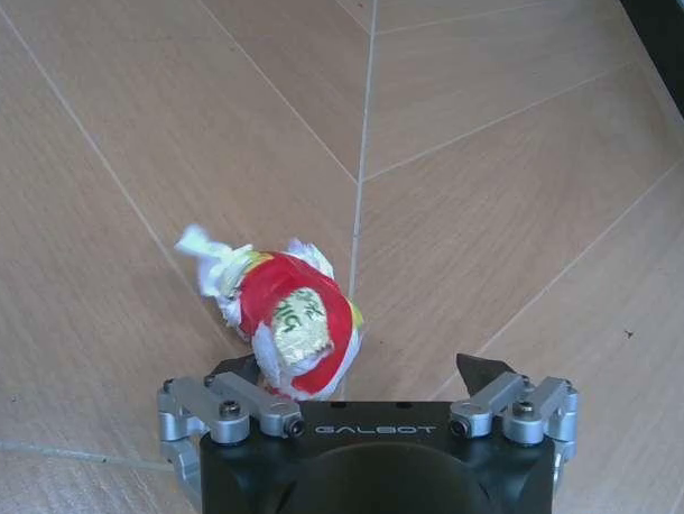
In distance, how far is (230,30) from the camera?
1.194 feet

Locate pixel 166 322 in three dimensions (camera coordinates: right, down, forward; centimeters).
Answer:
(-9.1, 3.4, 22.5)

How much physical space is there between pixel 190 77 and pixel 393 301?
21.8cm

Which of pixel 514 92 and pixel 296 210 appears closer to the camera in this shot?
pixel 296 210

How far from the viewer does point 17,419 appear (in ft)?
0.600

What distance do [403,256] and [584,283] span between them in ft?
0.522

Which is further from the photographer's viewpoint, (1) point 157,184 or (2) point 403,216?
(2) point 403,216

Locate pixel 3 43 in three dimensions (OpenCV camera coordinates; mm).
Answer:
(-217, -137, 280)

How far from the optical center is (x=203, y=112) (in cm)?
30.7

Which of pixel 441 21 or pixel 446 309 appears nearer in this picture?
pixel 446 309

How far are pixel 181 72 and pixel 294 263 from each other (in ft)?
0.662

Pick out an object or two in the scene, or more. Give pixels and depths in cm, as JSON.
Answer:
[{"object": "crumpled wrapper", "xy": [283, 315], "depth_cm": 18.4}]

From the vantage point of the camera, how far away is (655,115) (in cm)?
55.3

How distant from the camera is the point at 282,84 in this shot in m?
0.350

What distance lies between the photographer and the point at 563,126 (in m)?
0.463

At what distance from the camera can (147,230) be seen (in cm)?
24.8

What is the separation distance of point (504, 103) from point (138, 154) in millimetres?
353

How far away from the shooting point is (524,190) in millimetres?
383
